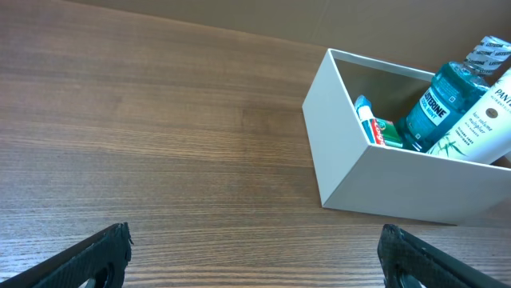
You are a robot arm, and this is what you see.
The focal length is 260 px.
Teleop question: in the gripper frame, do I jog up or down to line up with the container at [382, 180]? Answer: down
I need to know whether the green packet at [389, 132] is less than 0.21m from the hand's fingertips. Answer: no
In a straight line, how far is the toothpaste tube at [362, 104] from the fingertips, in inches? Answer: 13.1in
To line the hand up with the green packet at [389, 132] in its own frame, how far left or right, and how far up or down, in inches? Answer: 7.7in right; 3.0in down
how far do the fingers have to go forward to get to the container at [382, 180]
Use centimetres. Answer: 14.0cm
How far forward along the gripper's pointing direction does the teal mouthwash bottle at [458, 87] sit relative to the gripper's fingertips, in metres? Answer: 0.232m
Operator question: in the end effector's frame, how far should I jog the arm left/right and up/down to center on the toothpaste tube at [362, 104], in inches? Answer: 6.1in right; 1.6in down
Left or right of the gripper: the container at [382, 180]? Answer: right
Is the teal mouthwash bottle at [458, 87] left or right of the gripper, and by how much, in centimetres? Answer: 24.0cm right
